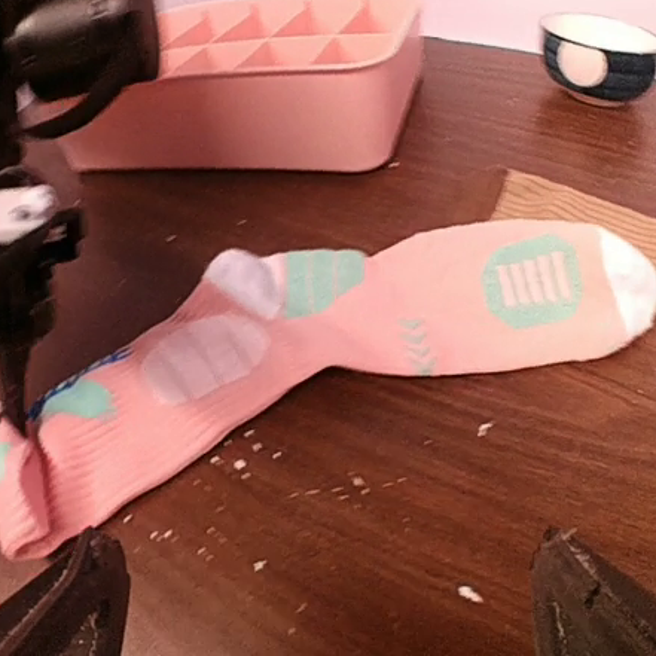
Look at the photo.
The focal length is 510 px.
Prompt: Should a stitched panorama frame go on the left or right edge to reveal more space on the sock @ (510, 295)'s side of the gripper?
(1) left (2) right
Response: (2)

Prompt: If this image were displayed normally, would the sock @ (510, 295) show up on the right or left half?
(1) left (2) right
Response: (2)

